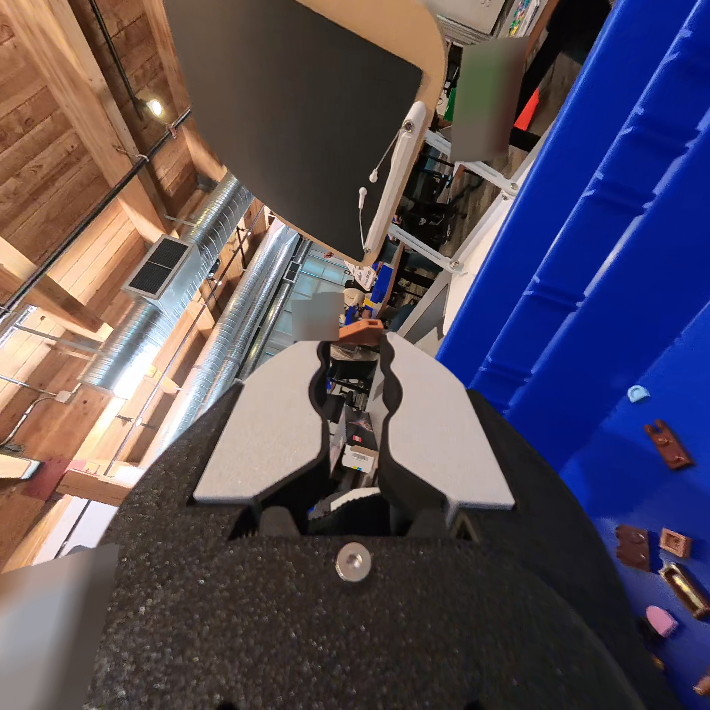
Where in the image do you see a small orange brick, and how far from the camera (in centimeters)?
(361, 329), 13.7 centimeters

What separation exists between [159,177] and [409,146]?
4.097 meters

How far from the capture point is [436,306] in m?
0.578

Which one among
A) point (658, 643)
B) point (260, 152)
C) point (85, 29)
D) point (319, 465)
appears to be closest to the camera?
point (319, 465)

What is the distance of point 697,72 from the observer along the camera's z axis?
11.3 cm

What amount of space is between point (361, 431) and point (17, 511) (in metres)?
3.470

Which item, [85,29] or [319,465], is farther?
[85,29]

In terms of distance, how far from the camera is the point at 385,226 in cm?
44.7

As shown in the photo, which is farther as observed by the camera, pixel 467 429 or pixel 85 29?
pixel 85 29

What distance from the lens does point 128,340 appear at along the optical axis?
255.3cm

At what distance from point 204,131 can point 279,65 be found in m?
0.285

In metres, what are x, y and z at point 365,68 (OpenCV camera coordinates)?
(0.011, -0.297, 0.309)

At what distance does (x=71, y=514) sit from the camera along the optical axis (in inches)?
126.21

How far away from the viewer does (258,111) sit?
1.401 ft

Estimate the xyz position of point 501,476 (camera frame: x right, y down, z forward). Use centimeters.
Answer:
(3.4, 2.8, 6.9)

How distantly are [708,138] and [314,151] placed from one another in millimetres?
409

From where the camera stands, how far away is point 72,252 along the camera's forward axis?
266.6 centimetres

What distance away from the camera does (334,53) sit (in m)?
0.312

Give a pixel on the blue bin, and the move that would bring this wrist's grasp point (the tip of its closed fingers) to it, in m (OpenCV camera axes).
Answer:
(577, 269), offset (0.108, -0.033, 0.000)
